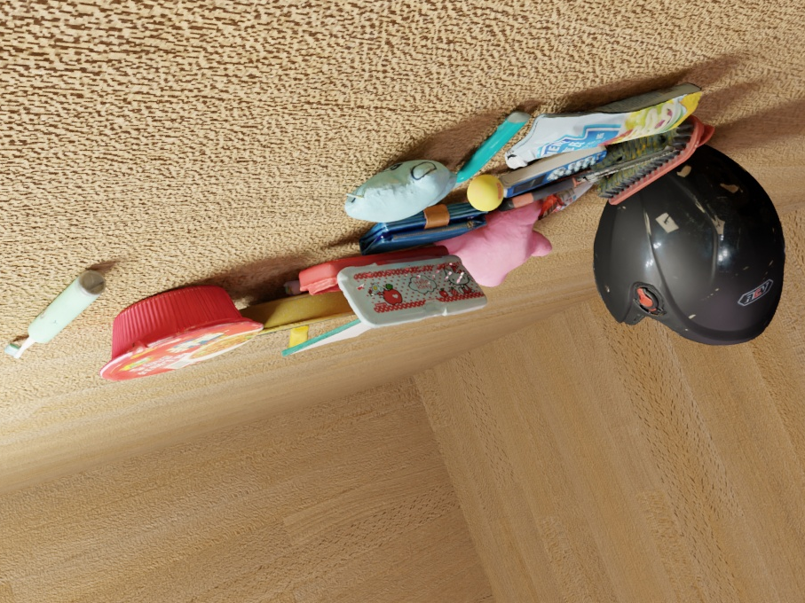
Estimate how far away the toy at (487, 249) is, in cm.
110.6
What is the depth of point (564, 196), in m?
1.022
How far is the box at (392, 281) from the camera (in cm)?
96.6
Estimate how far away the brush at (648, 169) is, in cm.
95.4
